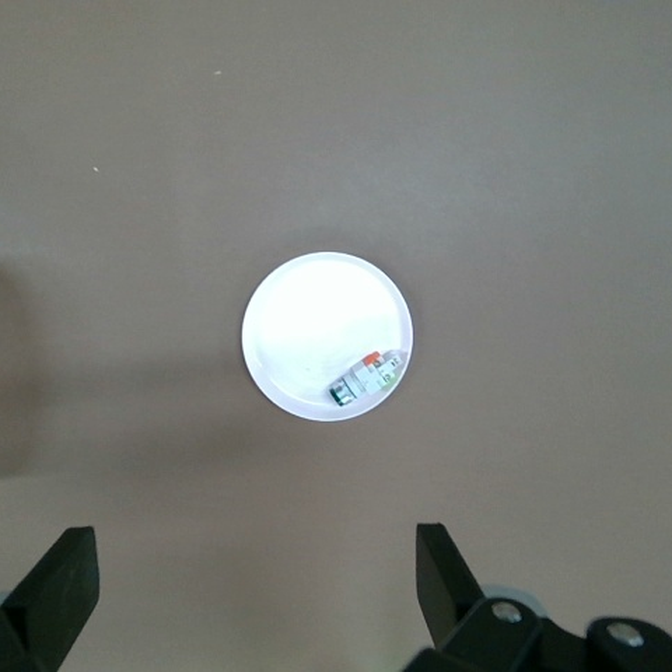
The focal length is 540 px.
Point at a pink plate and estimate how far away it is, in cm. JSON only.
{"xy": [304, 336], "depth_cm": 60.4}
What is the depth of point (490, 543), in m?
0.632
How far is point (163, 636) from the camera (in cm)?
65.8
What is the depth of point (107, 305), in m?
0.608
